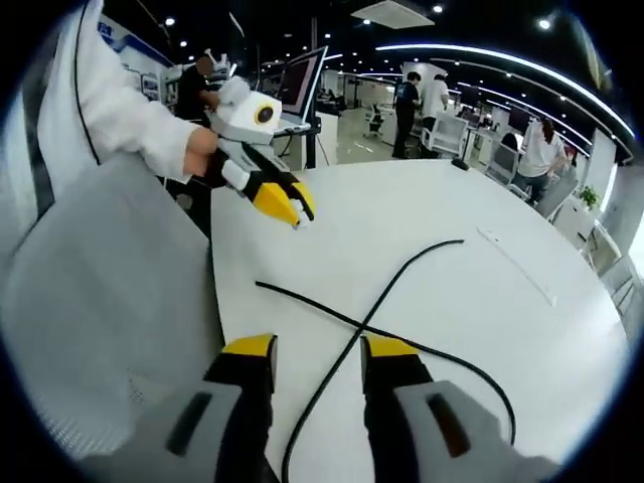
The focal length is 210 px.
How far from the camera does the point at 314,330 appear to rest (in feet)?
0.815

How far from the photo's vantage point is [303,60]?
485mm

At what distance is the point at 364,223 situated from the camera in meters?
0.425

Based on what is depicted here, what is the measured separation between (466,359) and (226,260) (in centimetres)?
40.0

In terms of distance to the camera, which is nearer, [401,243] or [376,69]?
[401,243]

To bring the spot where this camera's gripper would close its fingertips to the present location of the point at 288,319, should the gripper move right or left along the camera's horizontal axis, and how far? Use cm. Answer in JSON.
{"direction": "left", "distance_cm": 4.8}

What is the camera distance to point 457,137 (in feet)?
6.851

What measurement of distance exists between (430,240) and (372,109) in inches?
174.24

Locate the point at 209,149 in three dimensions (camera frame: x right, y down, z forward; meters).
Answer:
(-0.135, -0.111, 0.212)

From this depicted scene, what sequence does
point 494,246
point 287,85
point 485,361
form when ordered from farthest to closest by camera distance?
point 287,85
point 494,246
point 485,361

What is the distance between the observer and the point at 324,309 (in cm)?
26.5

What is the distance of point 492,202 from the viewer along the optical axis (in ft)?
1.842

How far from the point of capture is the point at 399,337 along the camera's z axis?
0.238 meters

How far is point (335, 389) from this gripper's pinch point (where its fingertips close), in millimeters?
119

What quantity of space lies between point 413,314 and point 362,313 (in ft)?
0.238

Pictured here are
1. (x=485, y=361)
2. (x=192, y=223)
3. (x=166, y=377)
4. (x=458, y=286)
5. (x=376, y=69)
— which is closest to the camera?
(x=166, y=377)

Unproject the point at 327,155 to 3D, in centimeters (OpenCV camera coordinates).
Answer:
(5.5, -90.5, 209.4)

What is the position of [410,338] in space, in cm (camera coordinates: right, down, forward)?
(11.3, 12.5, 23.6)

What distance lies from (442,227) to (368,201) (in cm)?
18.6

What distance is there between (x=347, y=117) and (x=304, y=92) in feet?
16.948

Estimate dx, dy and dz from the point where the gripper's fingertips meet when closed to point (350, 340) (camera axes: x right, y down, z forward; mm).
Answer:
(30, 57, 108)

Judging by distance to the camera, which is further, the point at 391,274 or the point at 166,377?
the point at 391,274

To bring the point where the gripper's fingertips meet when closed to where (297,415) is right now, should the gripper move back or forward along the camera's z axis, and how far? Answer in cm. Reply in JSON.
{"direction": "forward", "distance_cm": 4.0}

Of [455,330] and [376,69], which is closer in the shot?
[455,330]

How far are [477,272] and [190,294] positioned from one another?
492 mm

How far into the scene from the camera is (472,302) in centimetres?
27.1

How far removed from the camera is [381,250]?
36.5cm
